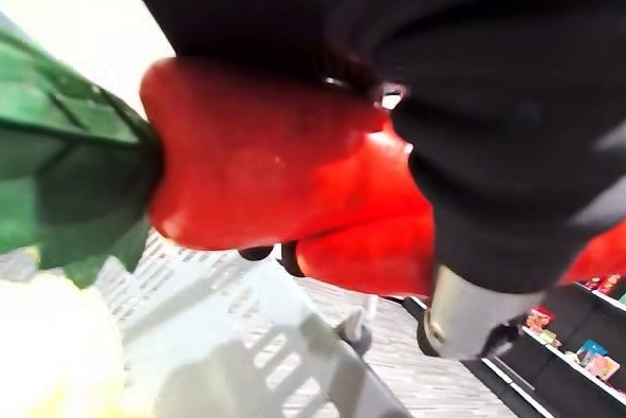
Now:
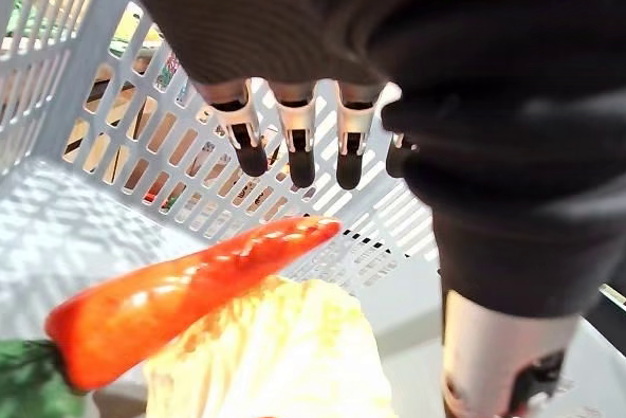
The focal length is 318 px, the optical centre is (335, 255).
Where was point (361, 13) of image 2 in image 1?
on the gripper
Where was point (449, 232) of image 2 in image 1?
on the gripper
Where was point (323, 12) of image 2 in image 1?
on the gripper
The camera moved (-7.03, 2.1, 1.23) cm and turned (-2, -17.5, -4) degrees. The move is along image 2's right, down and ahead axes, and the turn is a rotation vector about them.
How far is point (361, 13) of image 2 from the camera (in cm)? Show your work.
Same point in image 1: it moves with the camera, so can't triangulate
Estimated depth ≈ 5.7 cm
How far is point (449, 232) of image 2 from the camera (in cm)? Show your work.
Same point in image 1: it moves with the camera, so can't triangulate
Estimated depth ≈ 6.6 cm
